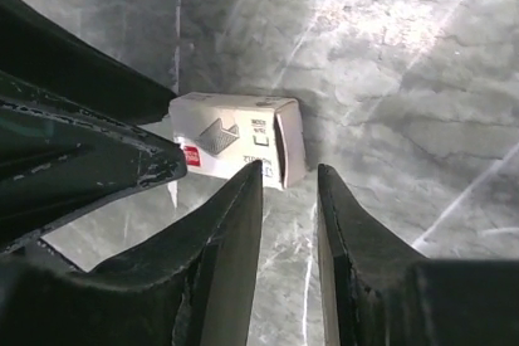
> Which way must you shift to be aligned with the box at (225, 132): left or right?
left
> how far ahead of the gripper tips is the box along its axis
(Unit: mm)
34
